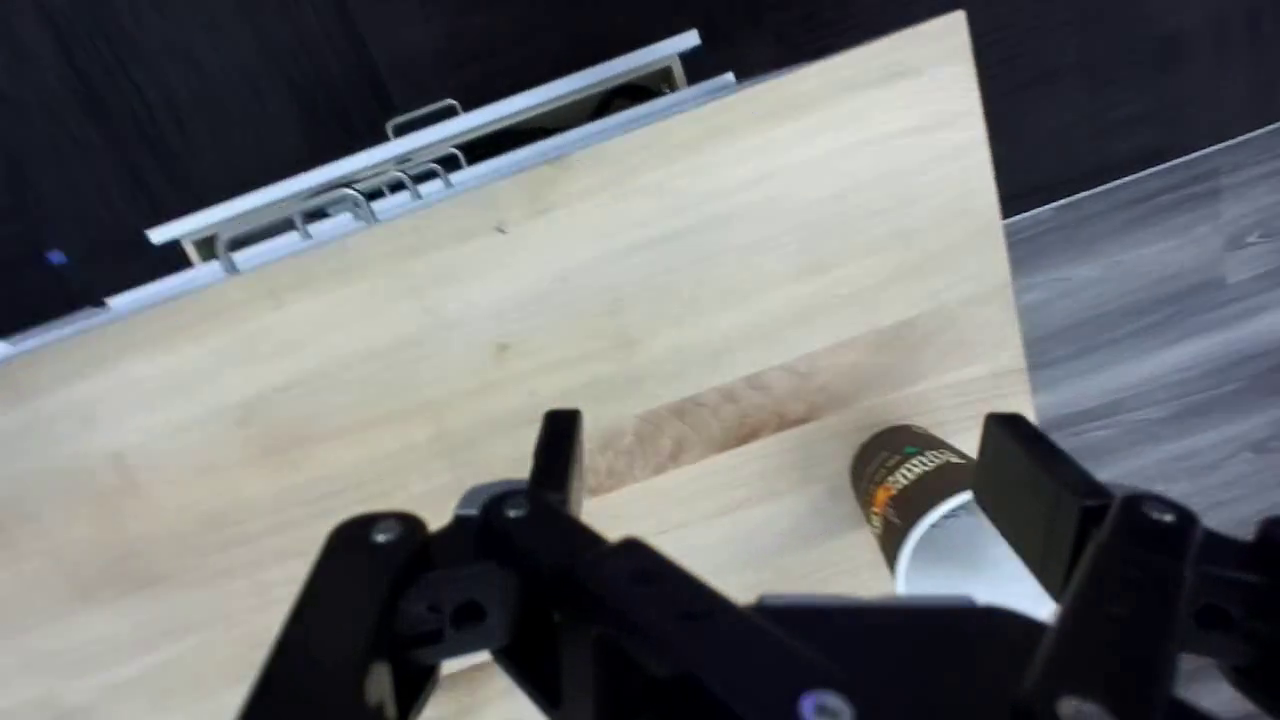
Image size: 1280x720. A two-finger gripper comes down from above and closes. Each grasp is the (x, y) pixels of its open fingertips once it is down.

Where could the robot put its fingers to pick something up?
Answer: [[861, 561], [968, 460]]

